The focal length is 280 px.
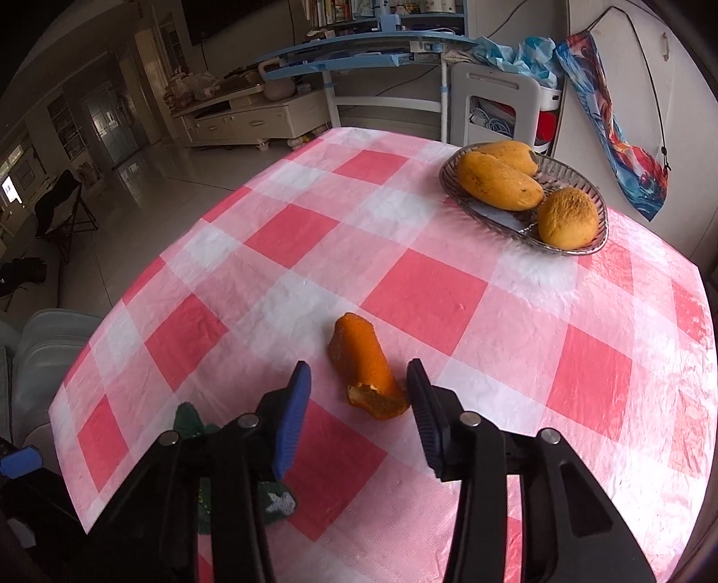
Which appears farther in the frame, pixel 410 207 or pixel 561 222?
pixel 410 207

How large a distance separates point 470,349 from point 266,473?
0.11 m

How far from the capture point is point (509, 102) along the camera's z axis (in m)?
0.63

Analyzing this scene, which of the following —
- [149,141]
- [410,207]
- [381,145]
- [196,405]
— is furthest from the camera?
[149,141]

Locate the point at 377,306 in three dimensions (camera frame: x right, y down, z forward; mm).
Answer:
(10, 3, 150)

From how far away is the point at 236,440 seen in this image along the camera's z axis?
0.07 metres

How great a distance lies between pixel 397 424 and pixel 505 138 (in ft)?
3.36

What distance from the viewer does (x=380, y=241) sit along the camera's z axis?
180mm

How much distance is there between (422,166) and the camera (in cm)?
23.2

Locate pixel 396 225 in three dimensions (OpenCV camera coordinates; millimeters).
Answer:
(26, -53, 187)

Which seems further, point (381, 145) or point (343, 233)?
point (381, 145)

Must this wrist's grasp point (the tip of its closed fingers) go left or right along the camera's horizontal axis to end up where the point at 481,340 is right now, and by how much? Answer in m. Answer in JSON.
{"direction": "right", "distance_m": 0.061}

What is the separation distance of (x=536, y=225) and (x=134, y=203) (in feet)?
7.93

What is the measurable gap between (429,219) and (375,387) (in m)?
0.13

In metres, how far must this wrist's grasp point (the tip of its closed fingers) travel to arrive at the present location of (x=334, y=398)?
0.02

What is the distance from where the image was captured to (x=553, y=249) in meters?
0.14

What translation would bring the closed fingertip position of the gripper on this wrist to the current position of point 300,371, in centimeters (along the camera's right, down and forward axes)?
(-2.5, -0.8, -2.0)

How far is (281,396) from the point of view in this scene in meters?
0.09

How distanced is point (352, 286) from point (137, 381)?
0.16m

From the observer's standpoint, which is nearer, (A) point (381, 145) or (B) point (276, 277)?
(B) point (276, 277)

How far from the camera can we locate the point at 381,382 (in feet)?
0.37

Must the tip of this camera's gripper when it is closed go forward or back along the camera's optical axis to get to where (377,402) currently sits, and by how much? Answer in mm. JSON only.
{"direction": "back", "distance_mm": 19}

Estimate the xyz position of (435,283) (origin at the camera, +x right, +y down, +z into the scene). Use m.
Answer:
(0.044, -0.011, 0.155)

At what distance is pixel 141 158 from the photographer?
8.282 ft

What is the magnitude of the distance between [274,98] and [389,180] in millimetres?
1334

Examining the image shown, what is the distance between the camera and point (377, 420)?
0.378 ft

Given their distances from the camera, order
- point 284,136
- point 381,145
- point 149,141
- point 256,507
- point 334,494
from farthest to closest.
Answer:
point 149,141, point 284,136, point 381,145, point 334,494, point 256,507
